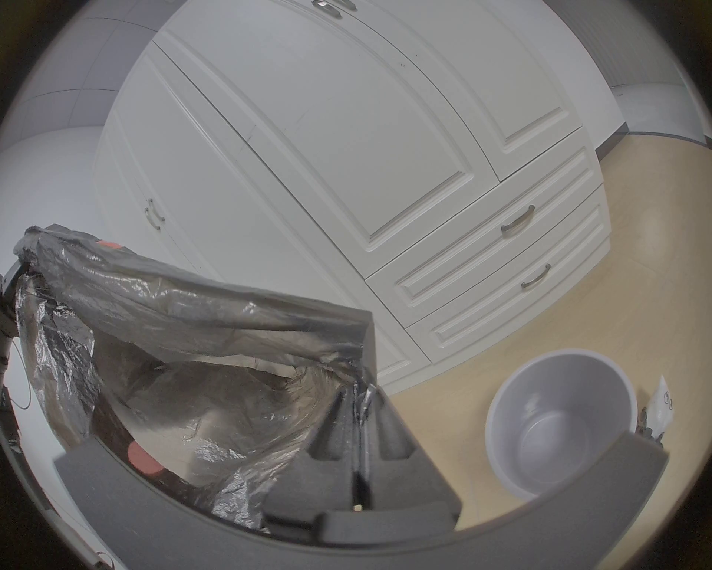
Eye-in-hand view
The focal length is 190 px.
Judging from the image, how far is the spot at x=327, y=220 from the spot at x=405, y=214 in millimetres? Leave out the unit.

172

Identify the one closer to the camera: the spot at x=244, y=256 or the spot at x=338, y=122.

spot at x=338, y=122

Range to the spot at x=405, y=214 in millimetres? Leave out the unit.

396

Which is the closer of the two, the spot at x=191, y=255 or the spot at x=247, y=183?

spot at x=247, y=183

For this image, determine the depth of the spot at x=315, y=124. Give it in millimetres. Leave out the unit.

326

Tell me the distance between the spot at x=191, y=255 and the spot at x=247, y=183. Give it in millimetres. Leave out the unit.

312

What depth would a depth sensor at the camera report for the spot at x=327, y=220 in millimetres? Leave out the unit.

415

